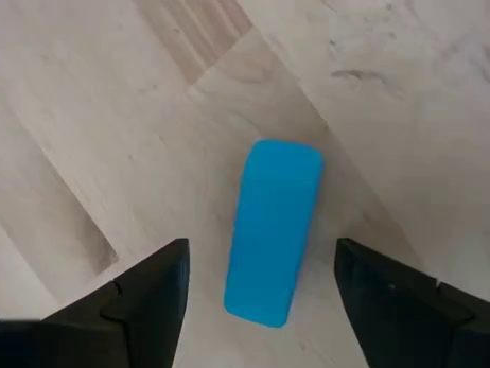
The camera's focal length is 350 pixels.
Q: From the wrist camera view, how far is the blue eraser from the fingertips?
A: 0.6in
